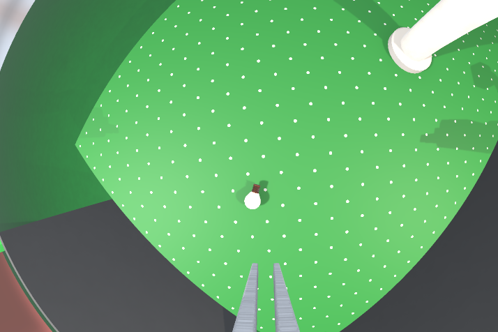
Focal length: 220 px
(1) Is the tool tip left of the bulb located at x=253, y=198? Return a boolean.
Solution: False
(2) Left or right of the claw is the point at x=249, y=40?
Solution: Left.
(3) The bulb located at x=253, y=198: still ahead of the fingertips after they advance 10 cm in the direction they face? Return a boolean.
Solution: True
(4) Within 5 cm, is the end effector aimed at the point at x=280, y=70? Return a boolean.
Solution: False
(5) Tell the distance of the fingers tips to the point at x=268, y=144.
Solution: 26 cm.
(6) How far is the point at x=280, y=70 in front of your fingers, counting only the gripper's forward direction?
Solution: 29 cm.
